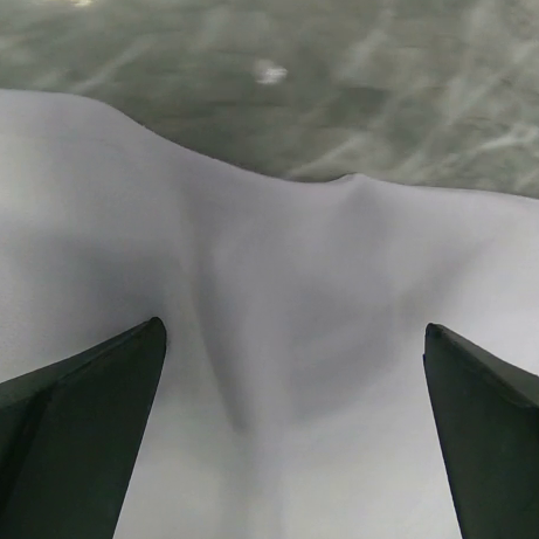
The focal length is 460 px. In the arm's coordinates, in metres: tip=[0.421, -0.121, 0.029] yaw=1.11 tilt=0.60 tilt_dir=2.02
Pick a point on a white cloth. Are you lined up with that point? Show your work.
White cloth: at (291, 443)
Going straight down, the gripper lands at: (276, 311)
Gap right in the image ≈ 0.005 m
Gap up in the image ≈ -0.062 m
Image right, in the arm's axes = (cos(yaw), sin(yaw)) = (cos(1.11), sin(1.11)) = (0.445, 0.896)
Image up, in the arm's axes = (-sin(yaw), cos(yaw)) = (-0.896, 0.445)
Move = gap right * image right + gap up * image up = 0.005 * (0.445, 0.896) + (-0.062) * (-0.896, 0.445) = (0.058, -0.023) m
Target = tip + move = (0.421, -0.121) + (0.058, -0.023) = (0.479, -0.144) m
Distance to move = sqrt(0.058^2 + (-0.023)^2) = 0.062 m
Lined up (within 0.02 m)? 0.062 >= 0.02, so no
